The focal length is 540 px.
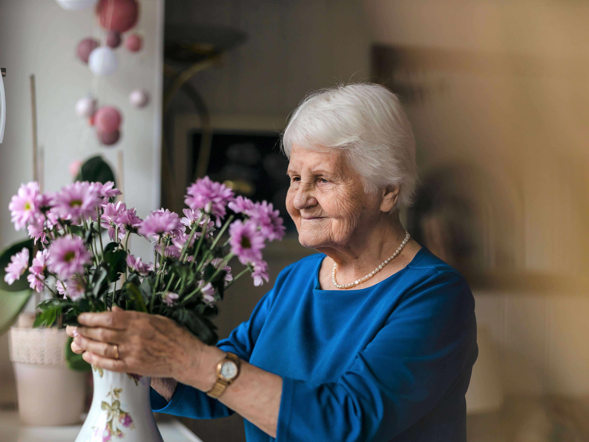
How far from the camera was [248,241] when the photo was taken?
0.57 meters

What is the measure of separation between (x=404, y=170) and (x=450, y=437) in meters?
0.43

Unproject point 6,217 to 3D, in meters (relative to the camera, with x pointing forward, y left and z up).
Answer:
(1.15, 0.65, 0.01)

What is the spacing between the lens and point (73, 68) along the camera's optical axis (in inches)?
56.9

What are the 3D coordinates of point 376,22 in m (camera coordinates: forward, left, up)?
(1.30, -0.19, 0.47)

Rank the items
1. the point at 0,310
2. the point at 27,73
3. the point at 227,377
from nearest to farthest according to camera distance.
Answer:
the point at 227,377 → the point at 0,310 → the point at 27,73

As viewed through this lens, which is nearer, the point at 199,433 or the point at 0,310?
the point at 0,310

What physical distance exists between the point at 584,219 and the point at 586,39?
13.8 inches

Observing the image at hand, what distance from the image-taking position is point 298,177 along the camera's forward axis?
2.95 feet

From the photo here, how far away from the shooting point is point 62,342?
3.96 feet

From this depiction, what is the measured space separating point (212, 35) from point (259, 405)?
1068 millimetres

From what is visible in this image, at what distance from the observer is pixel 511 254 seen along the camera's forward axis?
3.76 feet

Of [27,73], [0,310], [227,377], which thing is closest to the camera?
[227,377]

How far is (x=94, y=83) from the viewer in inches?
57.9

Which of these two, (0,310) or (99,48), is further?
(99,48)

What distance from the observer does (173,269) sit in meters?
0.61

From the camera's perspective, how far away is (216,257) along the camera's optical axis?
0.62 metres

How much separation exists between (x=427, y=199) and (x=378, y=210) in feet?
1.11

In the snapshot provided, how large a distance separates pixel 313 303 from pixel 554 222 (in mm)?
518

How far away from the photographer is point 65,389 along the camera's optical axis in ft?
4.06

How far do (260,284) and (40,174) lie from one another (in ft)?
3.23

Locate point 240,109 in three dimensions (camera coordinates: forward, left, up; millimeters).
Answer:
(1408, 142, 293)
